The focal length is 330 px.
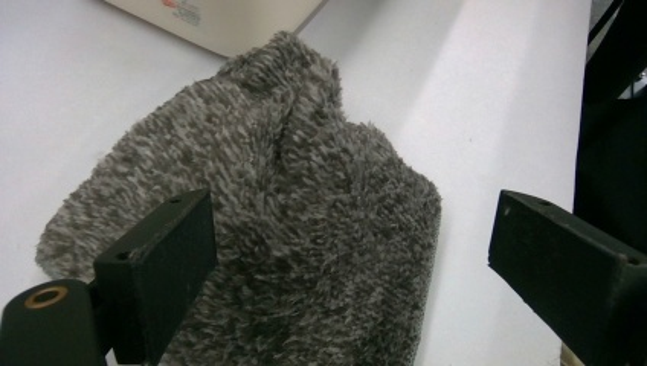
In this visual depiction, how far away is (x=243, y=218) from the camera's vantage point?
10.7 cm

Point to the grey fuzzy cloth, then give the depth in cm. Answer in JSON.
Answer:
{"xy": [305, 227], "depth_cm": 10.7}

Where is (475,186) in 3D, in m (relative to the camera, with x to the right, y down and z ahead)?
(0.088, 0.002, 0.193)

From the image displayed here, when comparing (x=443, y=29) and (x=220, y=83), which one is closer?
(x=220, y=83)

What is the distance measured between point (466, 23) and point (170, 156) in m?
0.244

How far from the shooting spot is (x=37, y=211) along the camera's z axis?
0.167m

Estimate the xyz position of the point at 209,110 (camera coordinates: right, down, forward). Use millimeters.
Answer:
(-43, -27, 125)

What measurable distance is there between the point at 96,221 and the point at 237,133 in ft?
0.223

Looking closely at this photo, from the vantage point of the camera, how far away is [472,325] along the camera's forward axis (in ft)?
0.520

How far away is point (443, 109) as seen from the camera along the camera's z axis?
0.217m

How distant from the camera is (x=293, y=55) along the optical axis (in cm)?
14.3

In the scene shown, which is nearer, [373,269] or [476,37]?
[373,269]

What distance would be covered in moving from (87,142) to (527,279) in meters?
0.216

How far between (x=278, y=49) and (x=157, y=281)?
10.7 centimetres

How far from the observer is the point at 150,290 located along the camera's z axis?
0.204 feet

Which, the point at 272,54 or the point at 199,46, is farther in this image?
the point at 199,46

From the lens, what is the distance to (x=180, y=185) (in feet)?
0.382

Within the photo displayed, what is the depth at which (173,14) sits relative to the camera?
0.197 meters
